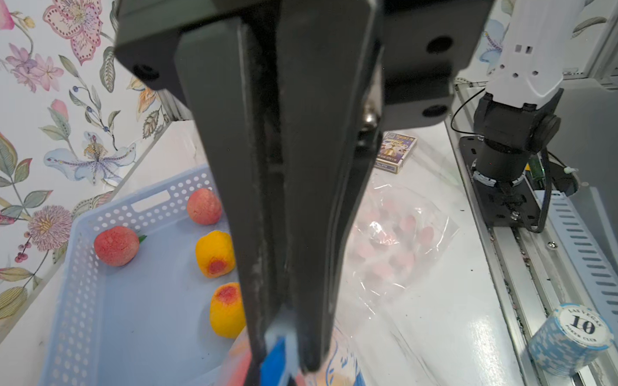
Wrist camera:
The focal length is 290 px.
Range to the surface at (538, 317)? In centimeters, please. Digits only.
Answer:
37.1
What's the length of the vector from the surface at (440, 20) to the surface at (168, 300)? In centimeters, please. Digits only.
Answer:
45.8
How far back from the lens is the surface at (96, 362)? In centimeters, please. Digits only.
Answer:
35.5
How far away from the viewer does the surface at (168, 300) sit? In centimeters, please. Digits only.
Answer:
41.2
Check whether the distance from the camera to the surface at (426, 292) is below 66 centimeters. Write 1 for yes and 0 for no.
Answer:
1
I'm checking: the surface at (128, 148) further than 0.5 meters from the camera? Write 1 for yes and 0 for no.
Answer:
1
